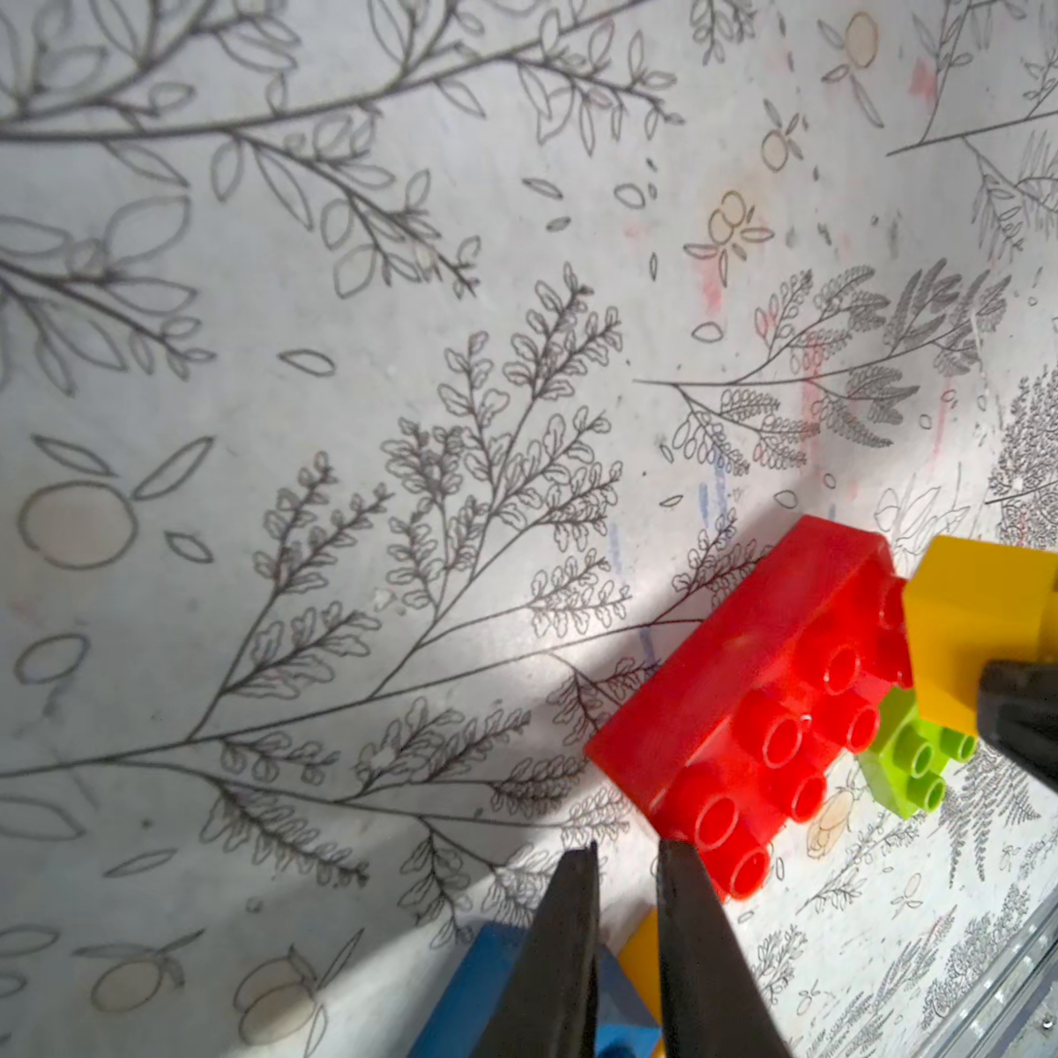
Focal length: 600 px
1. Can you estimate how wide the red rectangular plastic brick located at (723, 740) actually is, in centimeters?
3 cm
